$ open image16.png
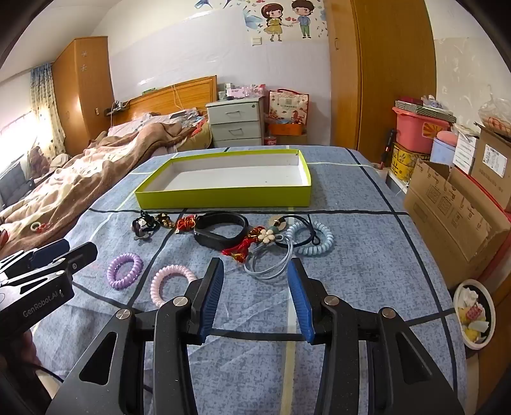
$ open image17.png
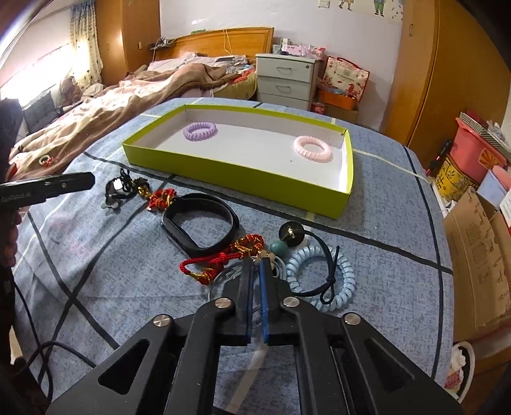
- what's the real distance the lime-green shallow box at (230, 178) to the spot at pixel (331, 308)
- 5.5 in
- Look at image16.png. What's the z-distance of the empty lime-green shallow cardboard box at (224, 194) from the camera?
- 10.4 in
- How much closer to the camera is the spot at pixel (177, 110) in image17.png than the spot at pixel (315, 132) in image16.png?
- 56.0 in
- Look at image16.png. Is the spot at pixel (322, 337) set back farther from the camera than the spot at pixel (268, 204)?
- no
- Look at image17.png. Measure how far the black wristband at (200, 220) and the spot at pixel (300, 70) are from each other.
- 50.1 in
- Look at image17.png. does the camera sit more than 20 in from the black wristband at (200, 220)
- no
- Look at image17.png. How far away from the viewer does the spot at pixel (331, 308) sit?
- 4.5 in
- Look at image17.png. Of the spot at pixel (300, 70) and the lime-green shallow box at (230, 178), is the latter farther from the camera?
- no
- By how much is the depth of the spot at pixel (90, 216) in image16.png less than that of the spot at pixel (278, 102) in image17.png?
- 36.8 in
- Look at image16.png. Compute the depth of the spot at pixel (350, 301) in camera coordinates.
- 5.8 in
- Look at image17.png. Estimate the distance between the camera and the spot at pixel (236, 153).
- 9.3 in
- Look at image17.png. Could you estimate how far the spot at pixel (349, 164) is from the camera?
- 7.3 in
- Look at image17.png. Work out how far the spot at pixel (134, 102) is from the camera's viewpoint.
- 23.2 in
